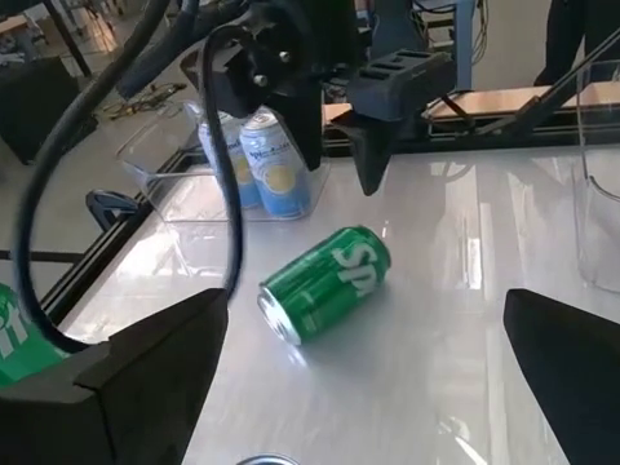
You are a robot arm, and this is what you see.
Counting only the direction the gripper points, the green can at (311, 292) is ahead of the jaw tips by 214 mm.
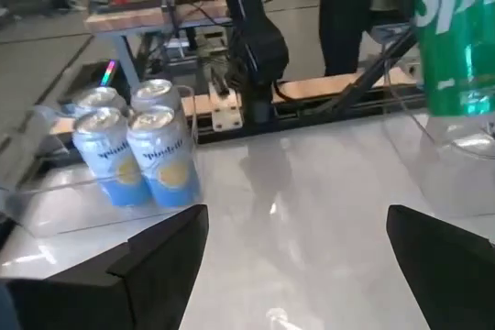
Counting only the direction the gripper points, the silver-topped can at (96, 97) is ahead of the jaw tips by 302 mm.
